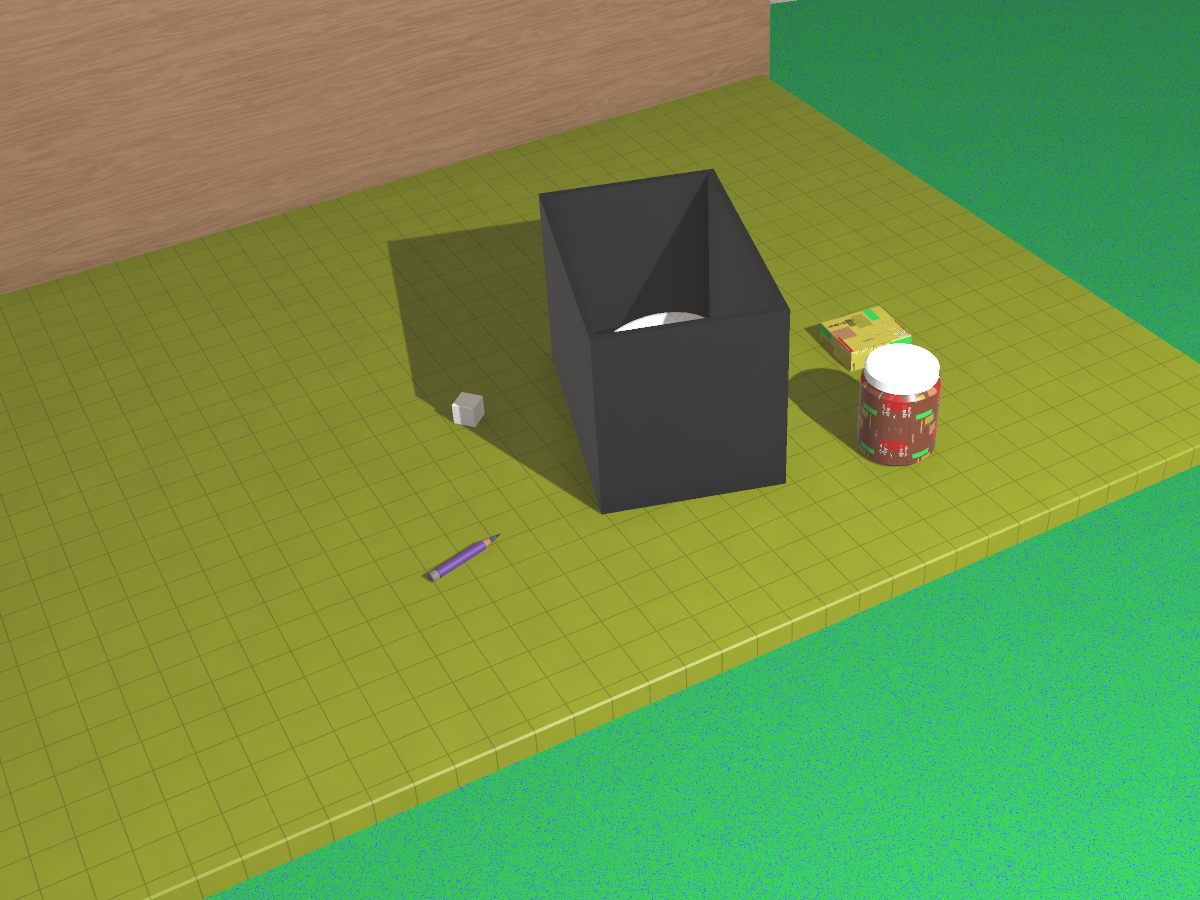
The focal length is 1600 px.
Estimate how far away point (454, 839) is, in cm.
231.7
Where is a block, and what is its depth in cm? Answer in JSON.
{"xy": [468, 409], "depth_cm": 179.0}
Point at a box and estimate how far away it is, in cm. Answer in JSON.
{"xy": [861, 335], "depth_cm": 186.0}
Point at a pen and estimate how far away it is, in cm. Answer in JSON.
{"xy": [460, 559], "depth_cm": 161.6}
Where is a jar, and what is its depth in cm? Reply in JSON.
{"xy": [898, 404], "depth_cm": 165.3}
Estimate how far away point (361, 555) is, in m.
1.642
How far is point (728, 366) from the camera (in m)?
1.589
